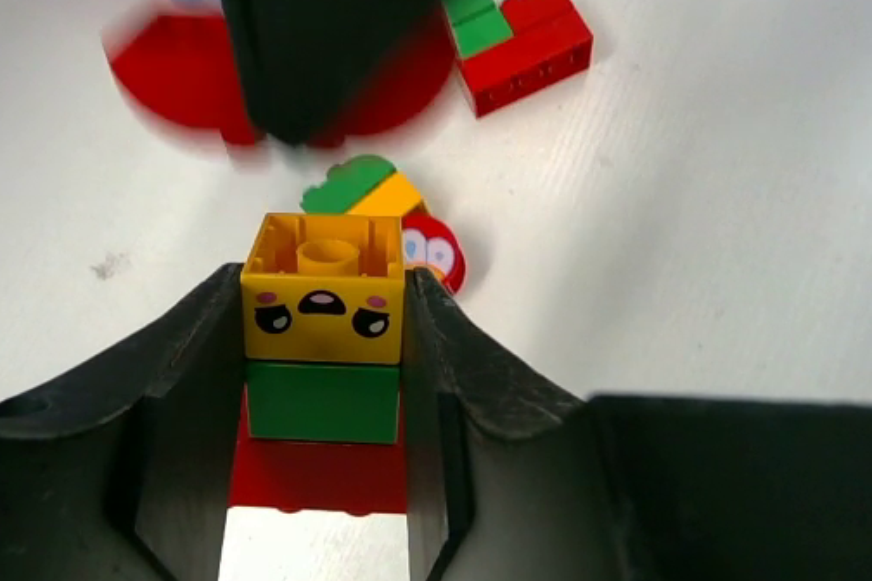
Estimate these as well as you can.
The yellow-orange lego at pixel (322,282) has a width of 0.031 metres.
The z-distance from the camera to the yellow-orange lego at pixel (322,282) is 0.129 metres.
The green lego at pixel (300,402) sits 0.139 metres from the camera.
